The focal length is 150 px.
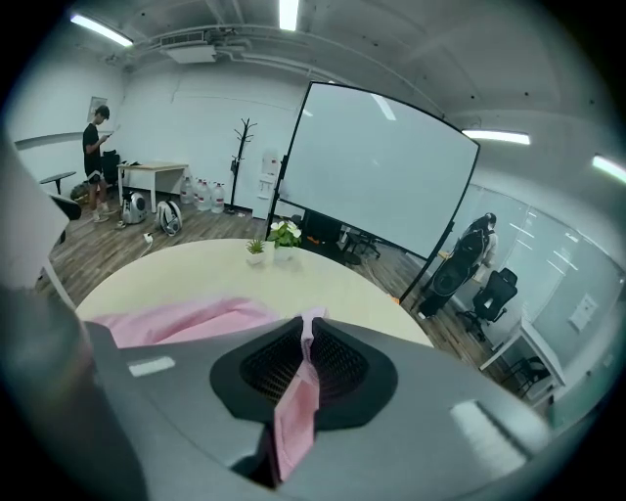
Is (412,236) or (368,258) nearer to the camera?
(412,236)

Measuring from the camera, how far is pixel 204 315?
23.6 centimetres

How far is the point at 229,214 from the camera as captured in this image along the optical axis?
8.208ft

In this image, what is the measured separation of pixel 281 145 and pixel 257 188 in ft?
2.905

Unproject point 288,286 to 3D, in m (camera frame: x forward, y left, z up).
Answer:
(0.441, 0.067, -0.122)

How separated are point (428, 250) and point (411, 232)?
191 mm

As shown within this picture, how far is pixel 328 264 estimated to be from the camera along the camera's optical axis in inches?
24.65

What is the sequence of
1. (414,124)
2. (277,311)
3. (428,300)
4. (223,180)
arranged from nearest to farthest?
(277,311), (414,124), (428,300), (223,180)

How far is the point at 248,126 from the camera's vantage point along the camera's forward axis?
2.071m

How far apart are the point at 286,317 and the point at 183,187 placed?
334.4cm

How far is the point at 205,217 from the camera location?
2.148m

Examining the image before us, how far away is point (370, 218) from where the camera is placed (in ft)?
3.013

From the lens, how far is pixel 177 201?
2322 mm

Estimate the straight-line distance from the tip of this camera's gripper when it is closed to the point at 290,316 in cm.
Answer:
27.0

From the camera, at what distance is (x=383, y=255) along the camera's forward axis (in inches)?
121.16

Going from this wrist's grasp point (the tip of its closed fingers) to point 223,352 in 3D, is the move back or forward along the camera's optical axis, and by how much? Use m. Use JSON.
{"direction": "back", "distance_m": 0.051}

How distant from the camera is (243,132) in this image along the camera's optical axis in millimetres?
2096

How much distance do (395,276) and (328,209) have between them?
2146 mm

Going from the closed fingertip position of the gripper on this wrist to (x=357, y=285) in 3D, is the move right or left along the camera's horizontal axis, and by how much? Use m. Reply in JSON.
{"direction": "right", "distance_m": 0.192}

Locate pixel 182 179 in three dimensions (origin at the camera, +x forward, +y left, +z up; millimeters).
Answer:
(2238, 2520, 1323)

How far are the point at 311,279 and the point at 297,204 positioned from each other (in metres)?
0.676

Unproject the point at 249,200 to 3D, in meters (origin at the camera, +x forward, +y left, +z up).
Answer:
(2.648, 1.146, 0.885)

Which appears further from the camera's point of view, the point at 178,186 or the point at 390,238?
the point at 178,186

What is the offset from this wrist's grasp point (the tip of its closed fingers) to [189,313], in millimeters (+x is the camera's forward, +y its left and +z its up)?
(115, 223, -75)

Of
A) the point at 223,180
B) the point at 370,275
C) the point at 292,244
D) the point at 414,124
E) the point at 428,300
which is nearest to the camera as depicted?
the point at 292,244

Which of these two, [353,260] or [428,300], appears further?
[353,260]

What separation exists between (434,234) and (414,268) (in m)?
2.795
